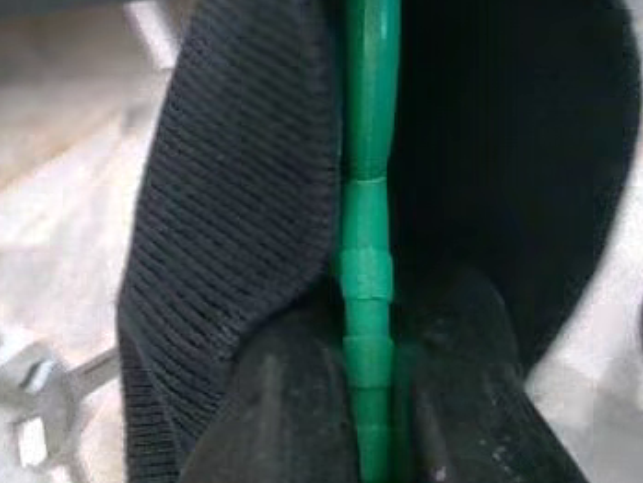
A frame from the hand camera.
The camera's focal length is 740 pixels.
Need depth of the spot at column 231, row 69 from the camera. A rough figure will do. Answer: About 8cm
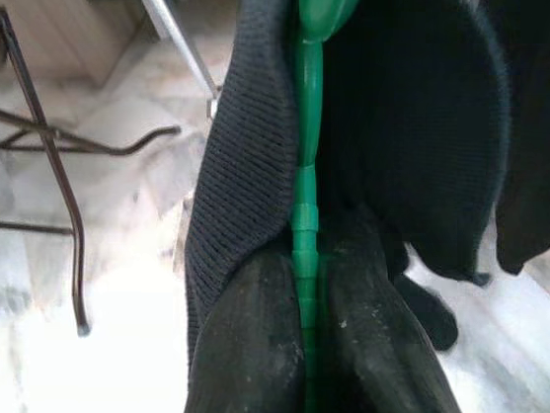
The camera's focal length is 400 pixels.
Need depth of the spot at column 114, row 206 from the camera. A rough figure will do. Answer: About 101cm
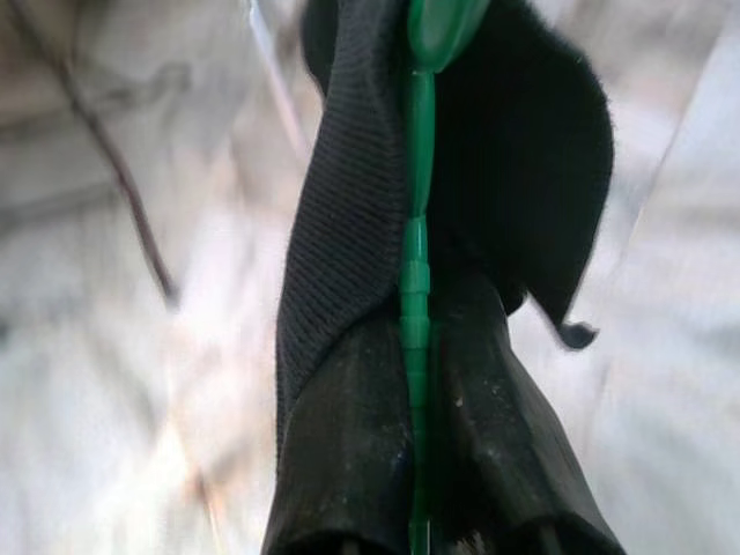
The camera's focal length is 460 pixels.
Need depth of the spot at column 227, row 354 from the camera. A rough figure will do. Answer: About 84cm
